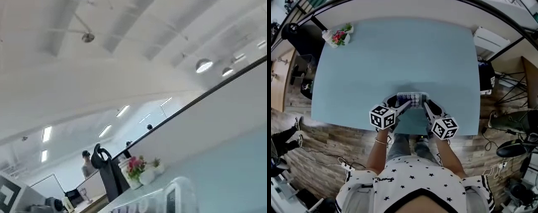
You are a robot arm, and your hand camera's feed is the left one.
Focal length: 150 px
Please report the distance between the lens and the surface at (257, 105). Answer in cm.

47.4 cm

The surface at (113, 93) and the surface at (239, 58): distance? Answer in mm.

5062 mm

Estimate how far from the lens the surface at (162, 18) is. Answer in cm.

383.0 cm

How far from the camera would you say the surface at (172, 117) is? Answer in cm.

79.7 cm

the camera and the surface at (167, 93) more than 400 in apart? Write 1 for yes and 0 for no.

0

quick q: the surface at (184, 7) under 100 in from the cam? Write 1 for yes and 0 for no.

0

